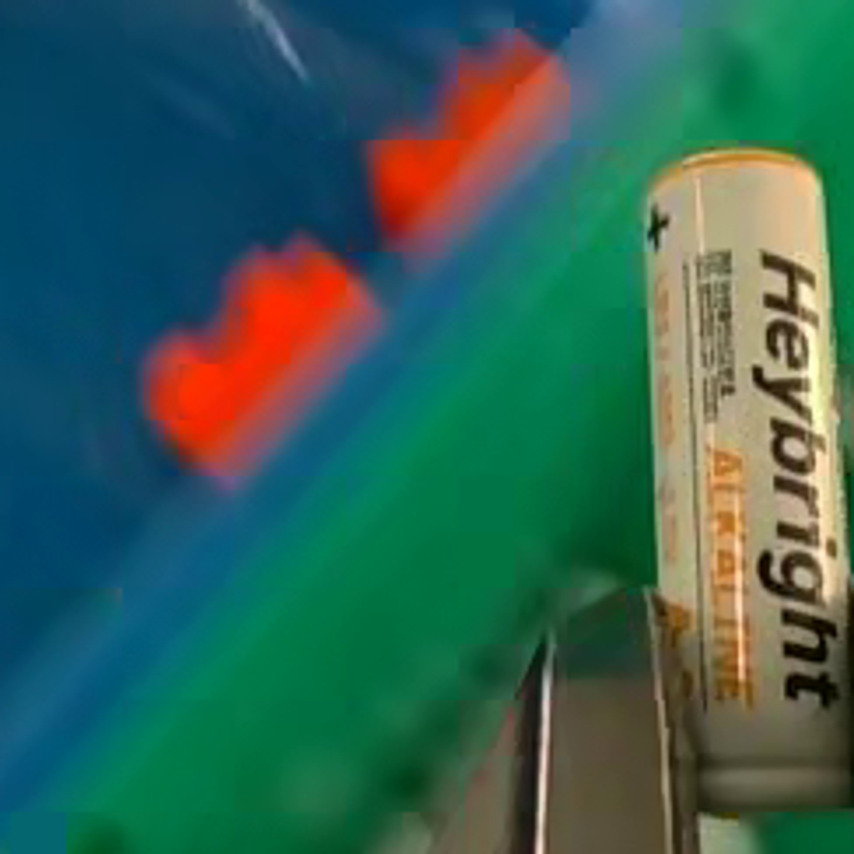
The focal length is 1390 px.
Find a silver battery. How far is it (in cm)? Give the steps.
Position in the image: (743, 481)
Edge pixels: (656, 485), (841, 479)
Apparent size = √((841 - 656)² + (485 - 479)²) = 185 px
Physical size ≈ 1.4 cm
Distance = focal length · physical size / apparent size = 1390 · 1.4 / 185 = 10.5 cm
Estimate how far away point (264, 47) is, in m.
0.21
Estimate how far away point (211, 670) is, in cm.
11.0
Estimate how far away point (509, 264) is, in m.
0.12
